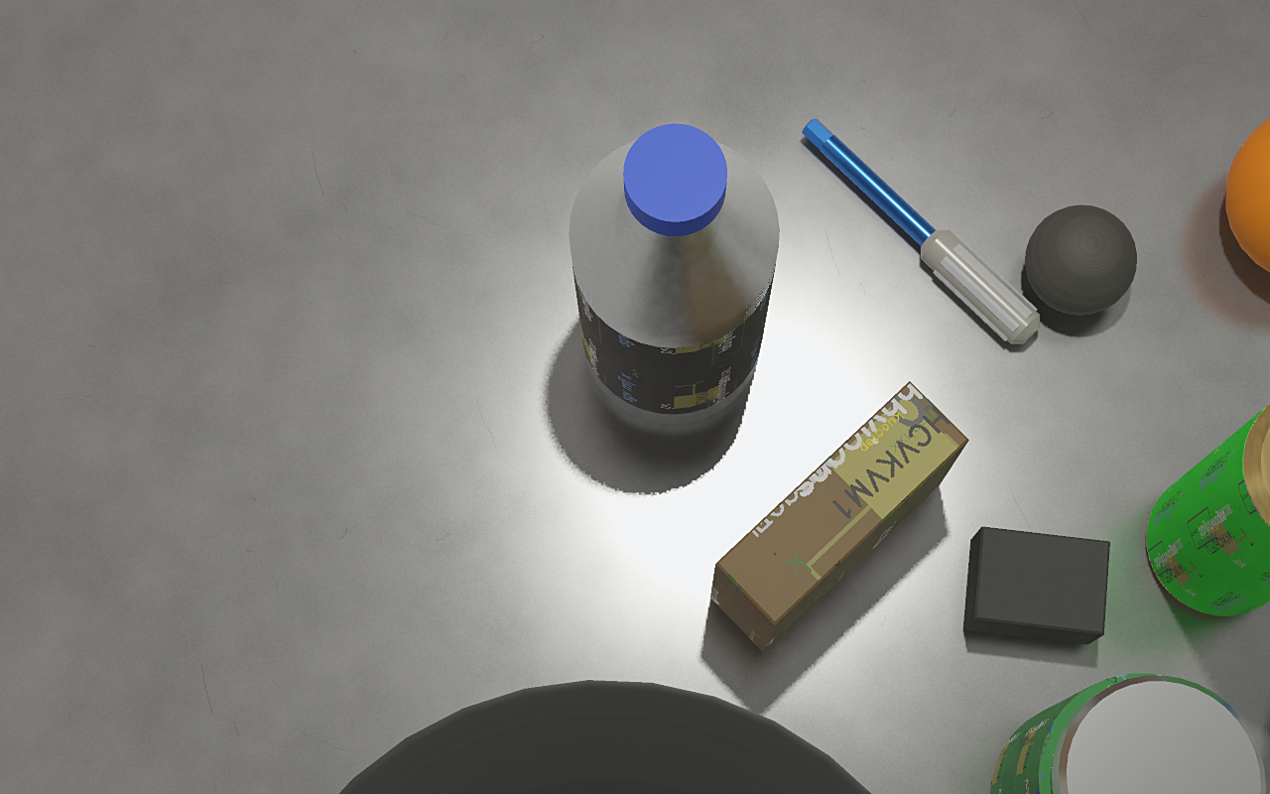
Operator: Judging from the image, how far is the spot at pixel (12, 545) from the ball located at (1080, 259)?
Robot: 397 mm
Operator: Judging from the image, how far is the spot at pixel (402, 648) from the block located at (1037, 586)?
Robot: 225 mm
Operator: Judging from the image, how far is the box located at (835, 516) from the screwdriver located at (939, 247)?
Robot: 134 mm
